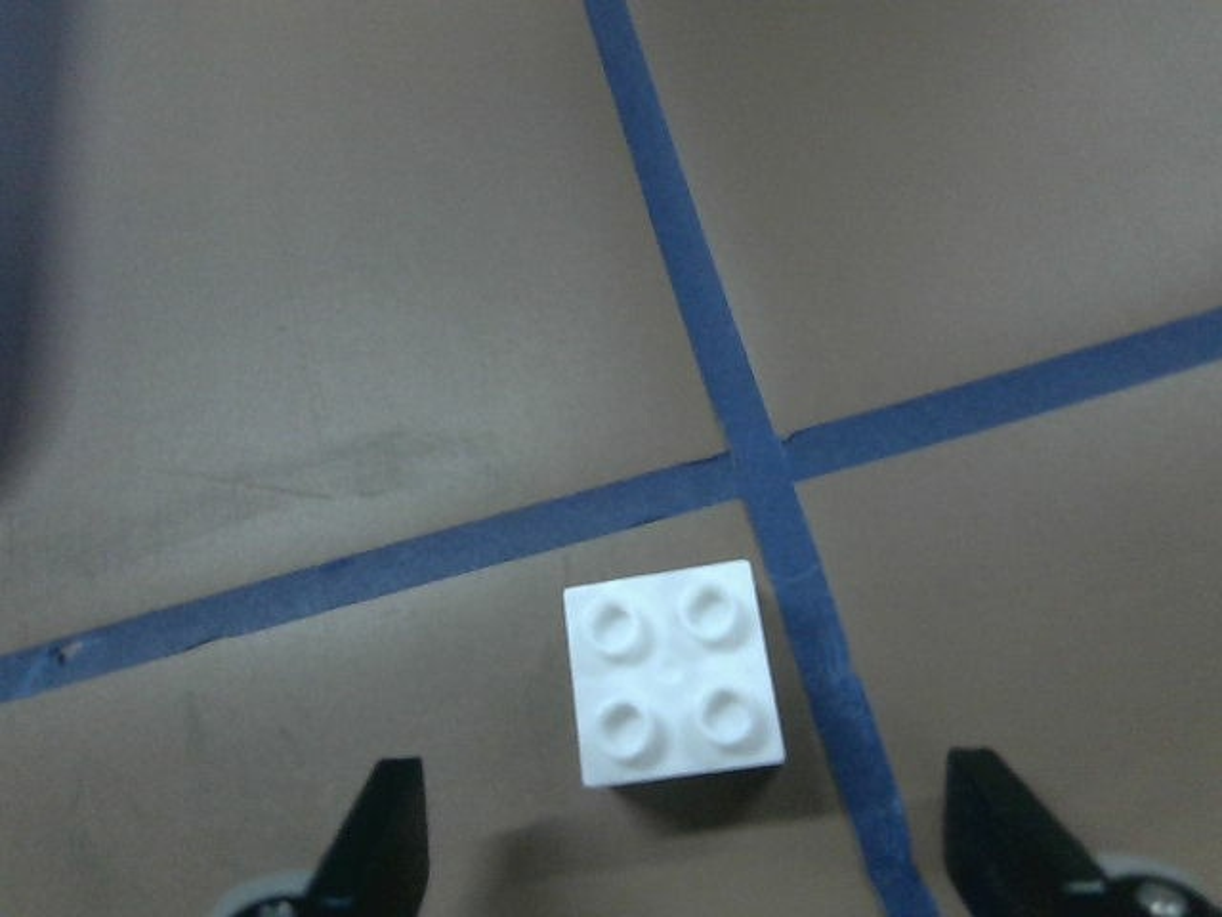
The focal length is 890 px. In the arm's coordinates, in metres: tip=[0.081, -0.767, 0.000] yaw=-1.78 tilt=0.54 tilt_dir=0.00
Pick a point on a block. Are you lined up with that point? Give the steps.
Block: pixel (669, 660)
Spot straight below the gripper: (680, 778)
Error right in the picture ~ 0.002 m
Error up in the picture ~ 0.016 m
Picture right, in the arm's axes = (cos(yaw), sin(yaw)) = (cos(-1.78), sin(-1.78)) = (-0.208, -0.978)
Picture up, in the arm's axes = (-sin(yaw), cos(yaw)) = (0.978, -0.208)
Move = error right * picture right + error up * picture up = 0.002 * (-0.208, -0.978) + 0.016 * (0.978, -0.208) = (0.015, -0.005) m
New position = tip + move = (0.081, -0.767) + (0.015, -0.005) = (0.096, -0.772) m
Length of the move = sqrt(0.015**2 + (-0.005)**2) = 0.016 m
Lined up (within 0.02 m)? 0.016 < 0.02, so yes
